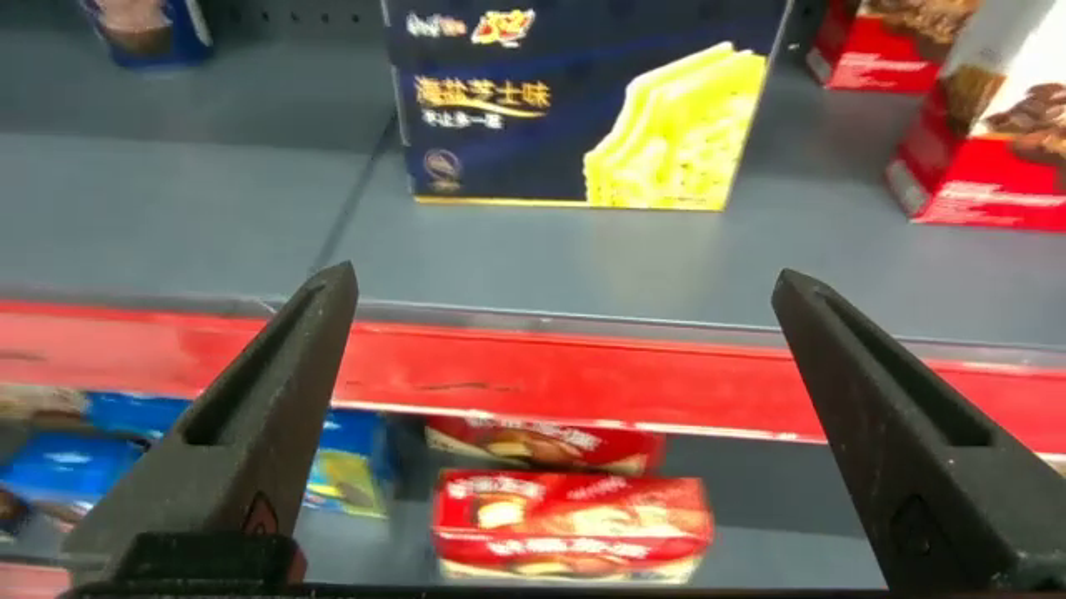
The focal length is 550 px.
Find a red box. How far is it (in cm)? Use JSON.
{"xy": [527, 524], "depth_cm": 51.6}
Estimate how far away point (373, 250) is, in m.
0.271
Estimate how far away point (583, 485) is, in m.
0.539
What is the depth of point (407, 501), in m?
0.584
